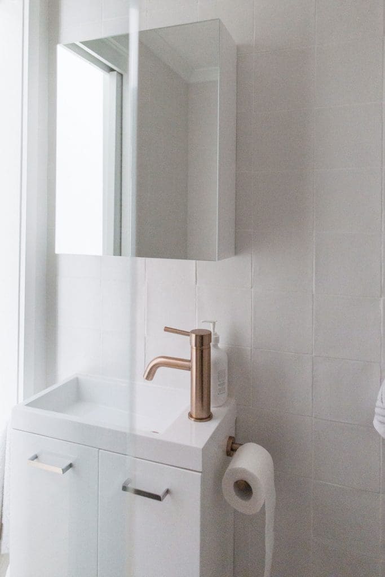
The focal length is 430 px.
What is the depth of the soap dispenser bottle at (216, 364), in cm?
116.8
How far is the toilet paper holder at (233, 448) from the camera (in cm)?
116.2
